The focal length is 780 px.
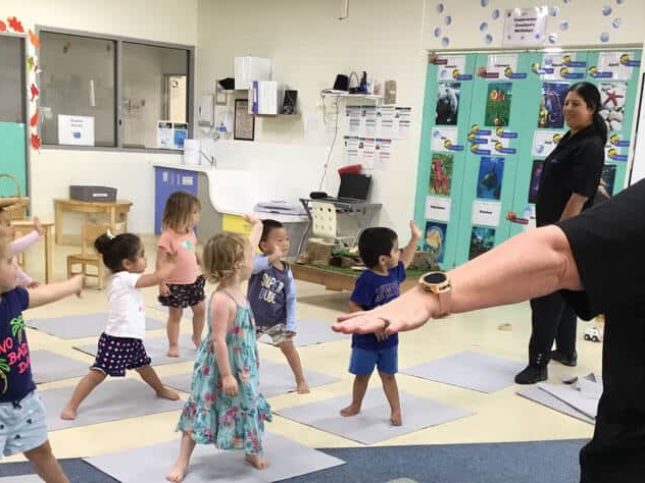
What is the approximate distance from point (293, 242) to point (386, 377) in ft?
15.8

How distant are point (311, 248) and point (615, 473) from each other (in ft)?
19.2

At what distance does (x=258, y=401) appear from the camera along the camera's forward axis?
310cm

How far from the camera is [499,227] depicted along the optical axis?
7508 mm

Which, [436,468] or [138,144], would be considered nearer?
[436,468]

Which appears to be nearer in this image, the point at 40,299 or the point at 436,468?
the point at 40,299

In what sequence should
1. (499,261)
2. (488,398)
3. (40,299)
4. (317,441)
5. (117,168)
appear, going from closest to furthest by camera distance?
1. (499,261)
2. (40,299)
3. (317,441)
4. (488,398)
5. (117,168)

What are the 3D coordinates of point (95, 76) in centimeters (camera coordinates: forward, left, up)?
(971, 285, 207)

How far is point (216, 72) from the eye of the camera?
10069 mm

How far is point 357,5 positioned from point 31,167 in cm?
418

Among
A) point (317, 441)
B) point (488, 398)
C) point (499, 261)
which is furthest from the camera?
point (488, 398)

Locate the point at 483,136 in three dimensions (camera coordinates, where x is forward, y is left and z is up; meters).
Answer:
(7.54, -1.56, 1.02)

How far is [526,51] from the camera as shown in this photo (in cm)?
715

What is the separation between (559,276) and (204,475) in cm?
243

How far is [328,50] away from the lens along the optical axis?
8.74 meters

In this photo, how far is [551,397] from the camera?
4.39m

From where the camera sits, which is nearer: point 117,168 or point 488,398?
point 488,398

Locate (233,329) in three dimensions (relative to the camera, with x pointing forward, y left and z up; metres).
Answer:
(3.05, 0.35, -0.35)

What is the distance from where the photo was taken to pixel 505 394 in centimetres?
446

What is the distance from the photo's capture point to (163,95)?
1037 cm

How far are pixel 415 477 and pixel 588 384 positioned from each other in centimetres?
172

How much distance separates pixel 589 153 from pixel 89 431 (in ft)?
9.63

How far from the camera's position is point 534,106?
282 inches
